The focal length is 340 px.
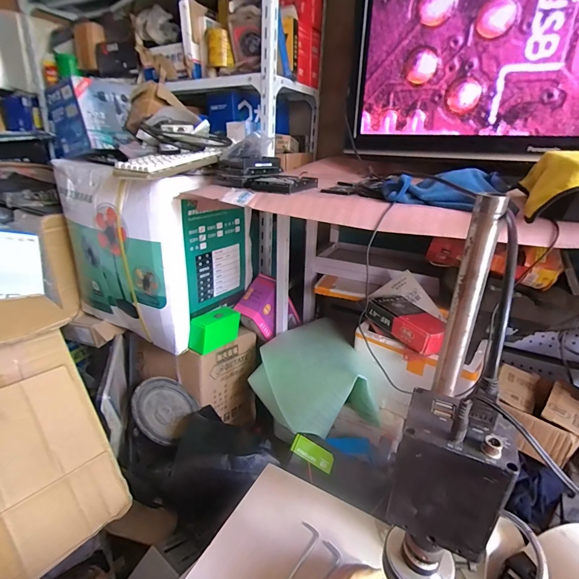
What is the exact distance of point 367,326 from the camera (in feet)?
3.337

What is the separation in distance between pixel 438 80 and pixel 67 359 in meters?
1.197

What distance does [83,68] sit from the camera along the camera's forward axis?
1.286 m

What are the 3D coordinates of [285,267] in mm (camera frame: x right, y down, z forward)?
(-13, -70, 1073)

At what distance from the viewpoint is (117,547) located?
0.846m

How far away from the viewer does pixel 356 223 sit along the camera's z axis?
24.97 inches

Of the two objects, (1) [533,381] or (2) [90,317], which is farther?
(2) [90,317]

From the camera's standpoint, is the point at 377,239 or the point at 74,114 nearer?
the point at 74,114

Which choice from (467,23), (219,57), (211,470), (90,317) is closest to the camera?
(211,470)

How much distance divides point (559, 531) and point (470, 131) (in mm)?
945

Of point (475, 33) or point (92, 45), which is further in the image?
point (92, 45)

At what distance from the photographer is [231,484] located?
806mm

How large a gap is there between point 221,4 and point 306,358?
114.2cm

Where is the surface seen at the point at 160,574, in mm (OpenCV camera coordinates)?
(-264, 580, 693)

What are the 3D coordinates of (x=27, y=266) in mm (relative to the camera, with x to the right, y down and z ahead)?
(-813, -70, 1057)

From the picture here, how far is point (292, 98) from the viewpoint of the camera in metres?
1.365

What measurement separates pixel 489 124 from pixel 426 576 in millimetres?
1053

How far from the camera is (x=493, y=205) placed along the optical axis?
287mm

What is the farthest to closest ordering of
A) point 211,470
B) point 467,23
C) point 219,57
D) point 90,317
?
1. point 90,317
2. point 219,57
3. point 467,23
4. point 211,470

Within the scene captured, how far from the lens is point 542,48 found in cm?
84.2

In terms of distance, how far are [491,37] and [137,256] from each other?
1.079 m

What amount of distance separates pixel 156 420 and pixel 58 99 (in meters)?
0.921

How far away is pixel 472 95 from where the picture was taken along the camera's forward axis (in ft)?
3.055
